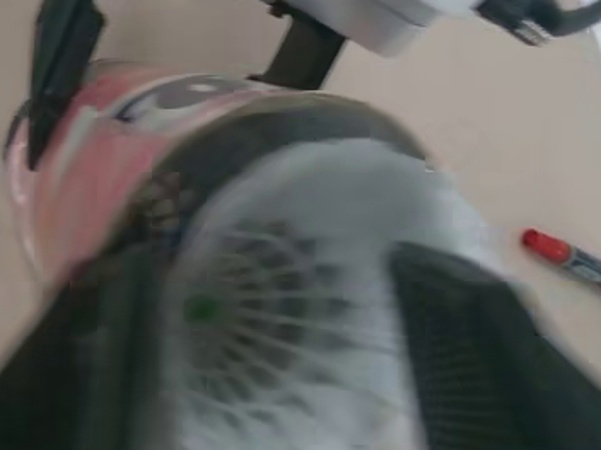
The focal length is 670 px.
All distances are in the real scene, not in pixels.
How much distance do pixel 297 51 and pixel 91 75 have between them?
0.062 meters

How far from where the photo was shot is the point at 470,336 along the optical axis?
0.080 m

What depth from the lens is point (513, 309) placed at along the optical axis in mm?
80

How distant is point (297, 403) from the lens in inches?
5.03

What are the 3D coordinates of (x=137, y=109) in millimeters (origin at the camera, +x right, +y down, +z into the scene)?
(-35, -25, 141)

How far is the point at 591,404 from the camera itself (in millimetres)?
71

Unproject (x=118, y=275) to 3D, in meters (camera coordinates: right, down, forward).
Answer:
(-0.021, 0.006, 0.077)

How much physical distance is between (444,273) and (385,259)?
2.0 centimetres

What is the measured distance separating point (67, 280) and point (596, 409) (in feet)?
0.191

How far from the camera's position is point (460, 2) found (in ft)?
0.397

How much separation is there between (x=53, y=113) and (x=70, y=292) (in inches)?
4.14

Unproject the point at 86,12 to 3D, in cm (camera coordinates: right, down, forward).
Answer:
(-5.4, -5.4, 16.2)

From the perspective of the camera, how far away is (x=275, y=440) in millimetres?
124

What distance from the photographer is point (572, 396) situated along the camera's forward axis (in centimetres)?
7.1

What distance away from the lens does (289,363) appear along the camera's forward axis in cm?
13.1

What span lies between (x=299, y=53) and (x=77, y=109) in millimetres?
71

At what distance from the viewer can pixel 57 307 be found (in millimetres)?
72
